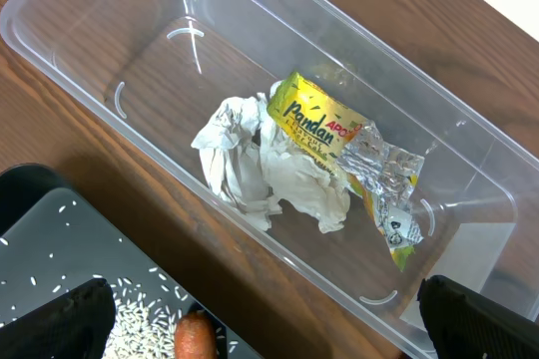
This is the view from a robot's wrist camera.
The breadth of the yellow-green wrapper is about 6.5 cm.
